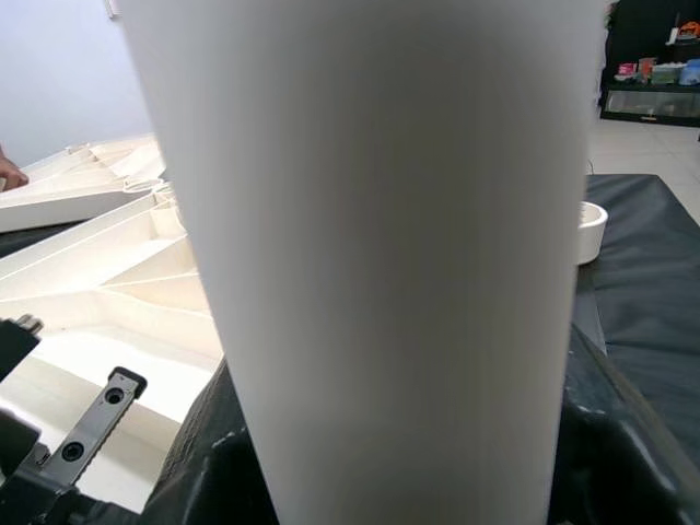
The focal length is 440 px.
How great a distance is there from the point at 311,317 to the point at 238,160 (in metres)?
0.019

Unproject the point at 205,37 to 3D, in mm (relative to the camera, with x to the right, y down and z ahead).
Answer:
(-13, -19, 39)

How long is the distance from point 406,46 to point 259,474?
0.059 metres

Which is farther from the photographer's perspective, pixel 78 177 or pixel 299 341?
pixel 78 177

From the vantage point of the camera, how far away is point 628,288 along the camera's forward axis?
0.400 meters

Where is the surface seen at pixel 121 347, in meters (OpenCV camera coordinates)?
(-0.176, 0.069, 0.339)

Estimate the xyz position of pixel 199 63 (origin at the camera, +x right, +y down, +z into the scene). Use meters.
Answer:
(-0.014, -0.018, 0.040)

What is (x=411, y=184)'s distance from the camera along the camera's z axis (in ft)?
0.139

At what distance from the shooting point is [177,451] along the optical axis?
63 millimetres

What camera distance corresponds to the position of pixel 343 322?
0.049m

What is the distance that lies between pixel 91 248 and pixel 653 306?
53.4 centimetres

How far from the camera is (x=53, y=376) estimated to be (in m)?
0.299

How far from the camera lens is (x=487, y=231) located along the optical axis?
0.045m

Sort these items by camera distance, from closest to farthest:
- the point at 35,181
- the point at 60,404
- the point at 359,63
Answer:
the point at 359,63 → the point at 60,404 → the point at 35,181

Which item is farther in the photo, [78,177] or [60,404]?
[78,177]

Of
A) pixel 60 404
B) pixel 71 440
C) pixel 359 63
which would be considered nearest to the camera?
pixel 359 63

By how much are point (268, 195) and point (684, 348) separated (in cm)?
38.2

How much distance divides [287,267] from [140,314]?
1.157 ft

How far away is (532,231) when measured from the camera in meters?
0.047

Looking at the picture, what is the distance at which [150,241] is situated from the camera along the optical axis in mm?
505

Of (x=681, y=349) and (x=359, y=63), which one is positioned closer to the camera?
(x=359, y=63)

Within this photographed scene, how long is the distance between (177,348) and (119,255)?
7.75 inches

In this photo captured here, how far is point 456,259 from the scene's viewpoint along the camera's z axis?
0.151 feet
